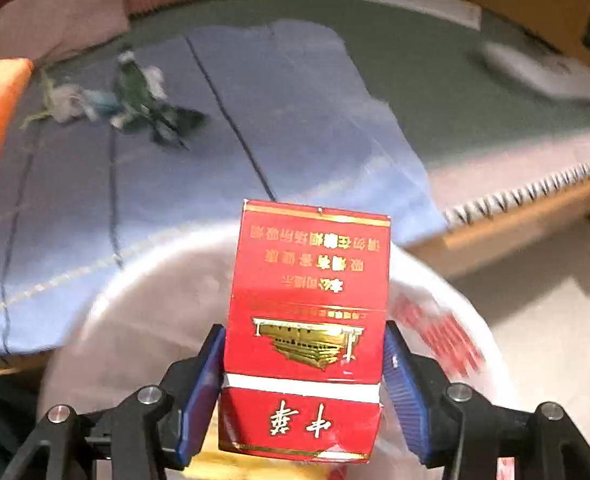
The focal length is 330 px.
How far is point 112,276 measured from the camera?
10.73 inches

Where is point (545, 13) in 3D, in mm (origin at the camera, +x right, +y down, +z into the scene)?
(835, -779, 672)

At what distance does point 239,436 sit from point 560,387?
0.78 m

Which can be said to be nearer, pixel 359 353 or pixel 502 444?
pixel 502 444

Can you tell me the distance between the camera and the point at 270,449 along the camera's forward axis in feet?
0.31

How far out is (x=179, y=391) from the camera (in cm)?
7.8

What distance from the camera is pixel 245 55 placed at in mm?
521

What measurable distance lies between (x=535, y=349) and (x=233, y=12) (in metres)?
1.14

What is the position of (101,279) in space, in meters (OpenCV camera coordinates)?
(-0.181, 0.036, 0.272)

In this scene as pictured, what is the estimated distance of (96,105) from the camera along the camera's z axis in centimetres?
40.9

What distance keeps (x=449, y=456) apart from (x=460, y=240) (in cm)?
31.8

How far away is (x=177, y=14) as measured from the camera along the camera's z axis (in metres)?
0.79

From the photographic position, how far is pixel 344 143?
364 mm

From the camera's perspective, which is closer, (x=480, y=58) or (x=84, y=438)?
(x=84, y=438)

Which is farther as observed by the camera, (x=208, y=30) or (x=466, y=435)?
(x=208, y=30)

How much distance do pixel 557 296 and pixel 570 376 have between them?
0.688 ft

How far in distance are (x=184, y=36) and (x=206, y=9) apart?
0.912ft

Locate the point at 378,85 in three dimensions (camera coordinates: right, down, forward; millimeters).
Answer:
(126, -237, 459)

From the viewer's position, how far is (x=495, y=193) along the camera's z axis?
1.135 feet

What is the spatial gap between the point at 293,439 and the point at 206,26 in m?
0.81

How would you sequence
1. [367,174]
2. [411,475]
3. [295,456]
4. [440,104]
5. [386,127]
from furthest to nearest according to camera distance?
[440,104] → [386,127] → [367,174] → [411,475] → [295,456]

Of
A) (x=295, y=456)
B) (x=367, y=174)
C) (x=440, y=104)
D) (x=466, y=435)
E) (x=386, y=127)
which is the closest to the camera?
(x=466, y=435)

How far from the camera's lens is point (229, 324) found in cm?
10.5
